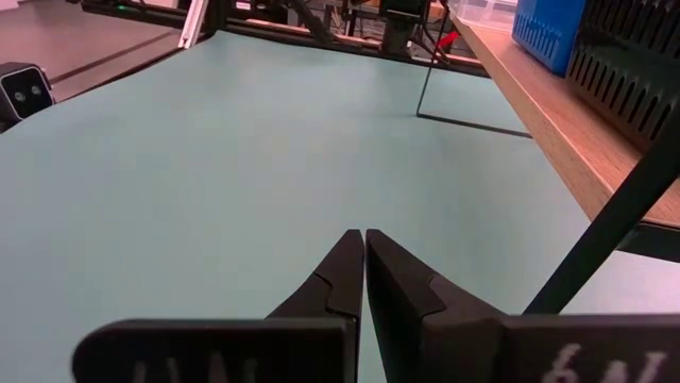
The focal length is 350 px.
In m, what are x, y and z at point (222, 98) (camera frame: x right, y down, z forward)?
(-0.155, -0.124, 0.451)

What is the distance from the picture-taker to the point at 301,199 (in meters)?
0.31

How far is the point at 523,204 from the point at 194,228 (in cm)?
31.4

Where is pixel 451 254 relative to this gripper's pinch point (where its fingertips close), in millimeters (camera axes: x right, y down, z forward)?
(81, 32, 171)

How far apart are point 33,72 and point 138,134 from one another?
0.14m

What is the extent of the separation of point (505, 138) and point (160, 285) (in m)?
0.45

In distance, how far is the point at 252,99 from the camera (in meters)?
0.46

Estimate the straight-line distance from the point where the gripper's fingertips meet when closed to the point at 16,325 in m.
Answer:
0.21

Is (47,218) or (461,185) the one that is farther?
(461,185)

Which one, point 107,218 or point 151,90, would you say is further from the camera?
point 151,90

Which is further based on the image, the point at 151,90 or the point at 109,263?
the point at 151,90

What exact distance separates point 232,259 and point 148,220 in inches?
3.16

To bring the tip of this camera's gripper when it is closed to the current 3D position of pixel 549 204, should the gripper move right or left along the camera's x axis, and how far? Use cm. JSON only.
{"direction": "right", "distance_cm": 20.9}

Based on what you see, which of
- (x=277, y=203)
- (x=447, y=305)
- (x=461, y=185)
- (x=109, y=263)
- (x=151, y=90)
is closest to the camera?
(x=447, y=305)

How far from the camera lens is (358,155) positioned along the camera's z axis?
38.3cm

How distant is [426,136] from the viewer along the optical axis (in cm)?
44.1

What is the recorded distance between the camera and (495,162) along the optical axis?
1.357ft

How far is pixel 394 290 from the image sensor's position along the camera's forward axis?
7.0 cm

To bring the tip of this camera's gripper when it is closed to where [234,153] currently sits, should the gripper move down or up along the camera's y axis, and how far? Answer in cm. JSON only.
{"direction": "up", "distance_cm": 5.8}

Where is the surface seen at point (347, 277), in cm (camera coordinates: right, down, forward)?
(0.2, 1.8, 7.2)

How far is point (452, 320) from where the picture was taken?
5.5 cm

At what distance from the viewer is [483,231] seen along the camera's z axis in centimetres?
30.9

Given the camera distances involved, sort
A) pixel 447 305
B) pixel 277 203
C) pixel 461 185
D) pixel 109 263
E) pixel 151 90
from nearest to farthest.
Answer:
pixel 447 305 → pixel 109 263 → pixel 277 203 → pixel 461 185 → pixel 151 90

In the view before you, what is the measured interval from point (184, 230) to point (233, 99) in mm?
242

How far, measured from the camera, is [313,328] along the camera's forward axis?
0.112ft

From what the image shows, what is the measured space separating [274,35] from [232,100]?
362 millimetres

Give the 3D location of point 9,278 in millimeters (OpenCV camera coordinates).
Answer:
(-205, 53, 210)
